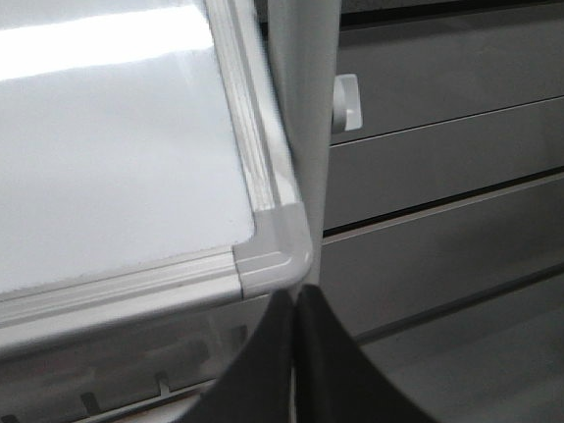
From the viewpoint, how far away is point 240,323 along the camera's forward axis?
0.727 feet

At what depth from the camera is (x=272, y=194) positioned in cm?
19.9

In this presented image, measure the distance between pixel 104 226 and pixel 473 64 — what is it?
21.10 inches

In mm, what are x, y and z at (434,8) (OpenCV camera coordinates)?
(168, -225, 522)

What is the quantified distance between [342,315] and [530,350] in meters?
0.543

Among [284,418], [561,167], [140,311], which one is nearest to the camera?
[284,418]

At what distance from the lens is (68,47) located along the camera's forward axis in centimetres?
19.1

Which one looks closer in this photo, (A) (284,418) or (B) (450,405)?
(A) (284,418)

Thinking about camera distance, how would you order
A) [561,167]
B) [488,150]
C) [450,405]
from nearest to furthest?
[488,150] → [561,167] → [450,405]

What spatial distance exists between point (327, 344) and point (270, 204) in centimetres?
11.6

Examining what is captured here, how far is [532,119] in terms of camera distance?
2.262 ft

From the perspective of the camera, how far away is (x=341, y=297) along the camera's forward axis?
0.783 meters

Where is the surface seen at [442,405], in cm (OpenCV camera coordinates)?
(33.3, 40.1, 100.7)

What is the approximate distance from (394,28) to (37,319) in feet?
1.525

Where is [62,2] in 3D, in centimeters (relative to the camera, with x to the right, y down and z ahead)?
(-8.7, -8.3, 19.3)

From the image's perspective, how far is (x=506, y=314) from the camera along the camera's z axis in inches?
42.93

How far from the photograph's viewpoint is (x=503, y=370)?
1.056 metres

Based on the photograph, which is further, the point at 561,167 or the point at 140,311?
the point at 561,167

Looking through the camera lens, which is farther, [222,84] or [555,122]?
[555,122]

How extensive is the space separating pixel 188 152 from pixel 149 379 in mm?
141

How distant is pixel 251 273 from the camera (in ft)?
0.640

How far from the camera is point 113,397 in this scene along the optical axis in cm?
28.7

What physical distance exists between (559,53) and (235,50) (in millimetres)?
595
